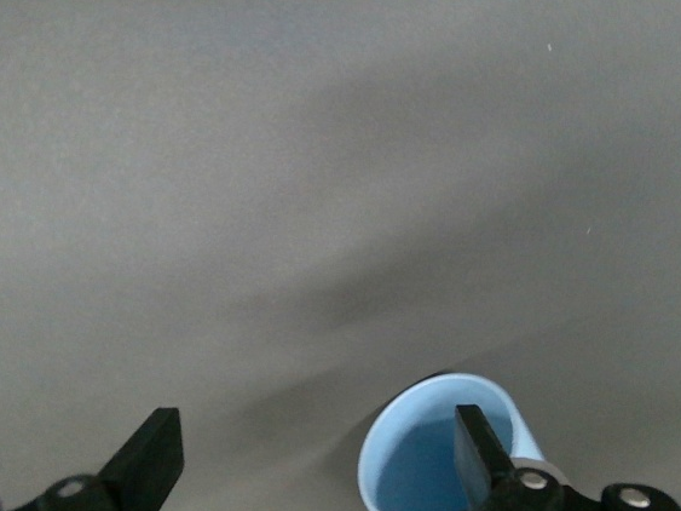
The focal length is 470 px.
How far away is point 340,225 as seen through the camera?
216 millimetres

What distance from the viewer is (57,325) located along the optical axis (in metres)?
0.218

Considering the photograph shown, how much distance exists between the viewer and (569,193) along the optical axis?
22.1 cm

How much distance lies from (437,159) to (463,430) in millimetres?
121

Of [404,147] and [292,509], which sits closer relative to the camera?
[404,147]

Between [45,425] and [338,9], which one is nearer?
[338,9]

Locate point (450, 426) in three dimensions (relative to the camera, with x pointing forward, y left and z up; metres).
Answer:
(0.246, -0.058, -0.091)

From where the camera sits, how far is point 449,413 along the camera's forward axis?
0.801 feet

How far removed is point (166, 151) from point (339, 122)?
7.5cm

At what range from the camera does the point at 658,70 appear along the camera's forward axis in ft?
0.680

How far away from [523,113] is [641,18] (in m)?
0.063

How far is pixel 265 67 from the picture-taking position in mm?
194

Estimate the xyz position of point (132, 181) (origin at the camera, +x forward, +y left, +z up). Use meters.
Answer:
(0.202, 0.089, 0.032)

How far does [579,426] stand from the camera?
262 millimetres

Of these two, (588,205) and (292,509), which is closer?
(588,205)

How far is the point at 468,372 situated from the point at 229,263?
0.135 m

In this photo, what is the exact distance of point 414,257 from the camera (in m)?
0.223
